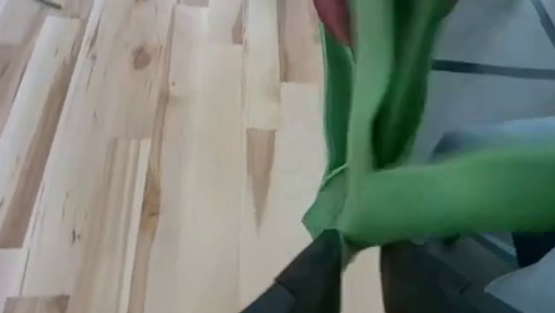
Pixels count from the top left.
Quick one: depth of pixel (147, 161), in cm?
~41.9 centimetres
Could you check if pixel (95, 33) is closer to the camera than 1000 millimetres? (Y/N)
Y
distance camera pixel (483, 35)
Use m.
~2.126 metres
